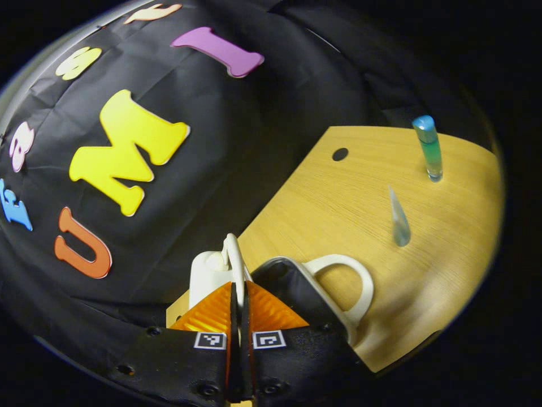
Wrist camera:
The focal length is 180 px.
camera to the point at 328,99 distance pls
46.5 centimetres
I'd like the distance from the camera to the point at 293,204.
47.6 centimetres
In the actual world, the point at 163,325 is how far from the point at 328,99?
128.7 centimetres
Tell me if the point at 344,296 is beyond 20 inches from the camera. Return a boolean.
false
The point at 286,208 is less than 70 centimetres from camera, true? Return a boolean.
true
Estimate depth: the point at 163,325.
57.5 centimetres
